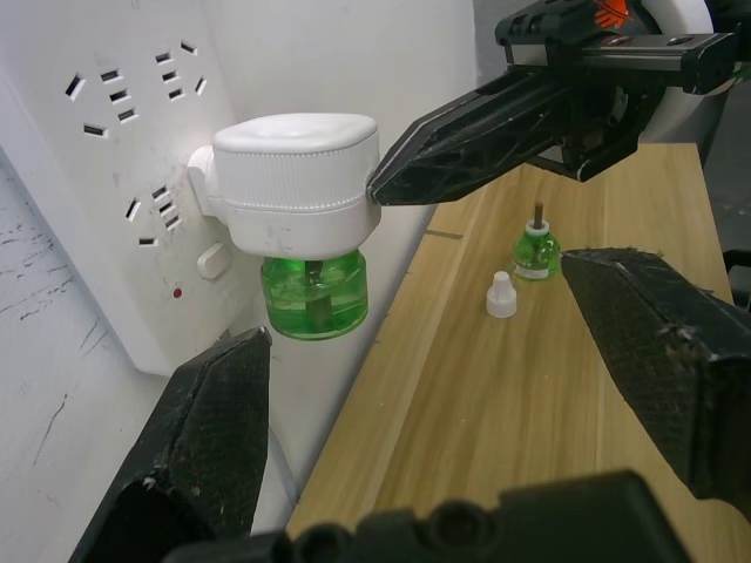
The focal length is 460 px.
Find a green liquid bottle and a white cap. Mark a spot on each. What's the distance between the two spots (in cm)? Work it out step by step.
Green liquid bottle: pixel (313, 294), depth ≈ 16.9 cm
White cap: pixel (501, 297), depth ≈ 41.9 cm
Difference in the image plane ≈ 13.6 cm
Depth difference = 41.9 - 16.9 = 25.0 cm
Total distance = √(difference in the image plane² + depth difference²) = √(13.6² + 25.0²) = 28.5 cm
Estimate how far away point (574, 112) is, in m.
0.15
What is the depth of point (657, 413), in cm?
7.4
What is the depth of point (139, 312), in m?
0.17
